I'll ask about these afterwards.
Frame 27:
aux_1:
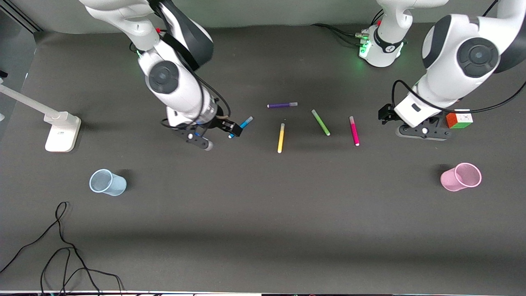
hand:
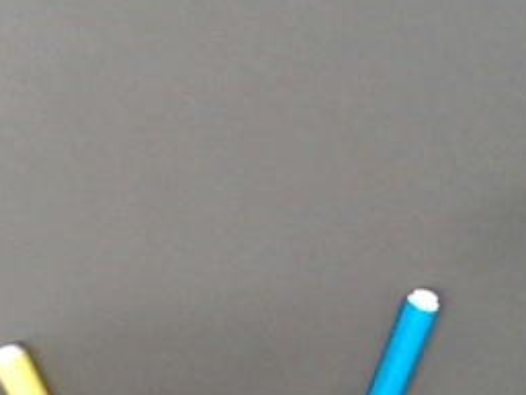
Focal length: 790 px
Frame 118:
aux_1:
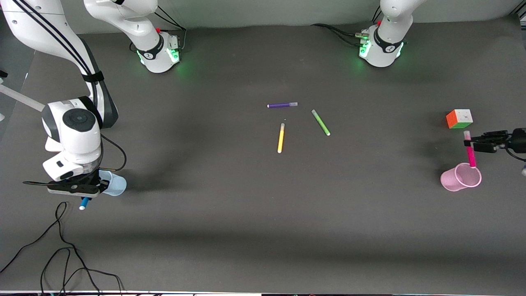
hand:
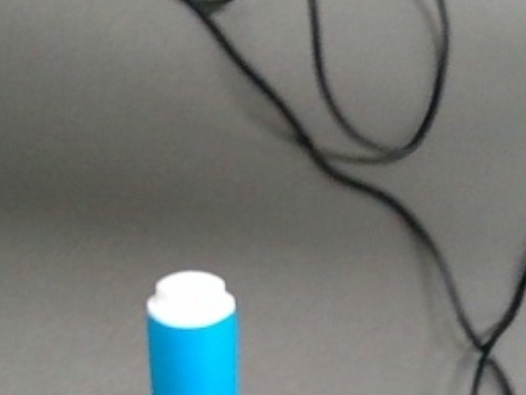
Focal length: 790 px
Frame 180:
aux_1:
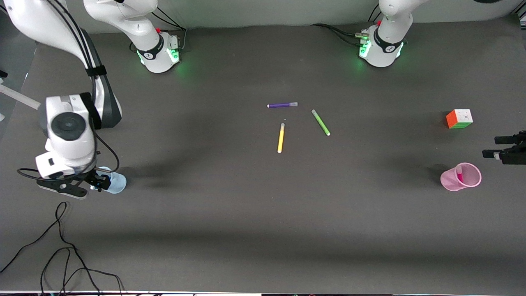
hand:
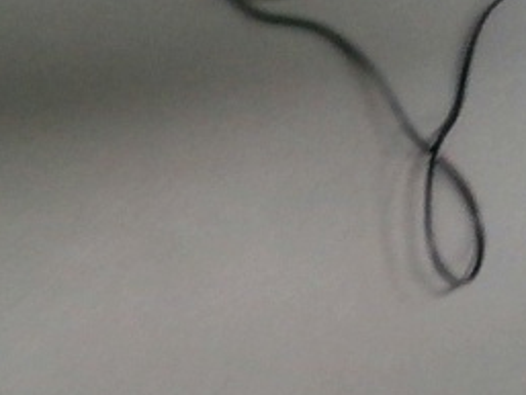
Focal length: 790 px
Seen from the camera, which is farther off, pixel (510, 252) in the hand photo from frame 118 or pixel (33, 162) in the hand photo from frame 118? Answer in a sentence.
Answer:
When pixel (510, 252) in the hand photo from frame 118 and pixel (33, 162) in the hand photo from frame 118 are compared by camera distance, the farther is pixel (510, 252) in the hand photo from frame 118.
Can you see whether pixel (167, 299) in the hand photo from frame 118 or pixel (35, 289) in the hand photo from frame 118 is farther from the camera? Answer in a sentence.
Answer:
Comparing pixel (167, 299) in the hand photo from frame 118 with pixel (35, 289) in the hand photo from frame 118, the object at greater depth is pixel (35, 289) in the hand photo from frame 118.
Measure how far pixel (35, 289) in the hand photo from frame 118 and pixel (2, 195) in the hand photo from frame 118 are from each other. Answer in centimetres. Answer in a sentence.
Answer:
distance from pixel (35, 289) in the hand photo from frame 118 to pixel (2, 195) in the hand photo from frame 118 is roughly 4.1cm
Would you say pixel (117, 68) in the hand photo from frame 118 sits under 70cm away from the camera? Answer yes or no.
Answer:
Yes
